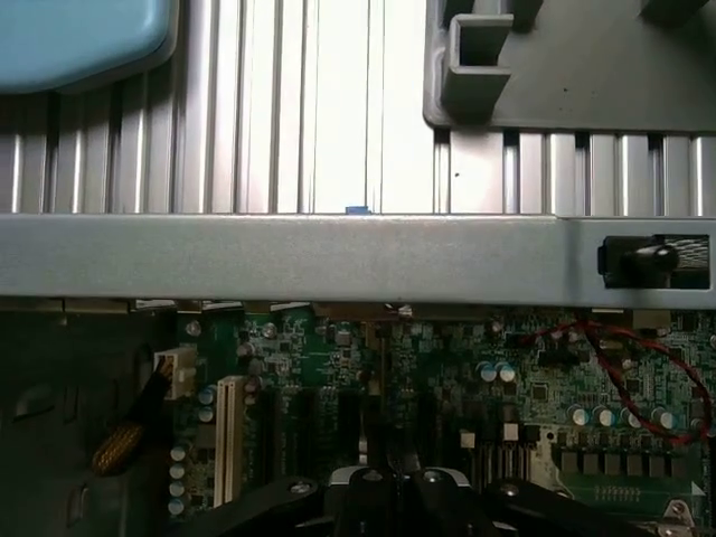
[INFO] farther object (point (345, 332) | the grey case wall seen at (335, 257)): Point (345, 332)
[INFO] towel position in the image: Not in frame
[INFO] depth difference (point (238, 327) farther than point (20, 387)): 0.088m
